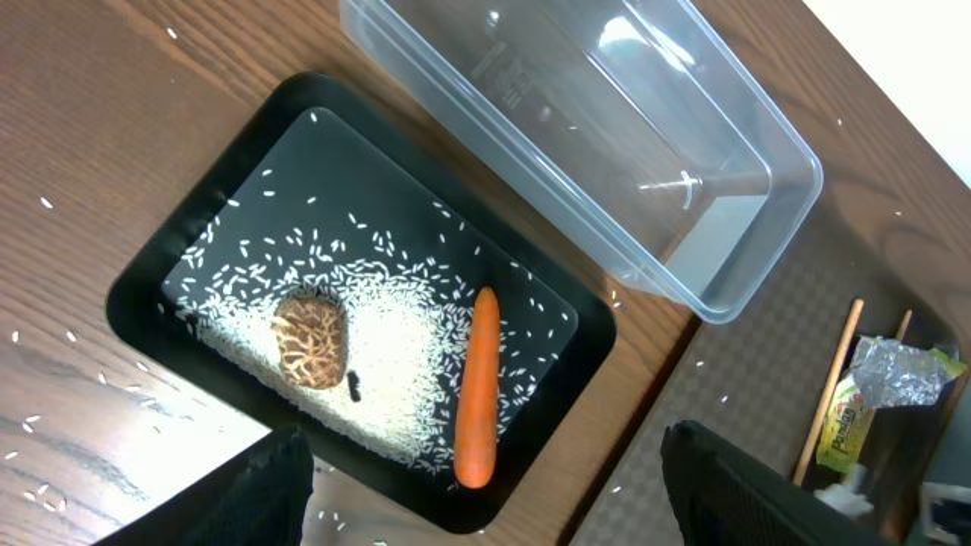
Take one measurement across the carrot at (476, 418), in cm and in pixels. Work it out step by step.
Real size ≈ 13.5 cm
Opposite edges: (474, 487), (480, 293)
Apparent size = √((480 − 474)² + (487 − 293)²) = 194 px
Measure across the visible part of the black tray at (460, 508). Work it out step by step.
Real size ≈ 27.6 cm
Opposite edges: (199, 185), (533, 458)
Apparent size = √((533 − 199)² + (458 − 185)²) = 431 px
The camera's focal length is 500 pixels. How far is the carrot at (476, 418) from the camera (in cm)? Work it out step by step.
Distance from the camera = focal length × real size / apparent size = 500 × 13.5 / 194 = 34.8 cm
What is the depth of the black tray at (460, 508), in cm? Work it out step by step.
Distance from the camera = focal length × real size / apparent size = 500 × 27.6 / 431 = 32.0 cm
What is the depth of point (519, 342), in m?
0.371
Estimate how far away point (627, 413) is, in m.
0.405
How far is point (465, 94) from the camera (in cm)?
25.7
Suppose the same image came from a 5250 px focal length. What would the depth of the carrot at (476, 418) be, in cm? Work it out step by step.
Distance from the camera = focal length × real size / apparent size = 5250 × 13.5 / 194 = 365.3 cm
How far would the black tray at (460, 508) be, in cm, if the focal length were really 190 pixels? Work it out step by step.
Distance from the camera = focal length × real size / apparent size = 190 × 27.6 / 431 = 12.2 cm
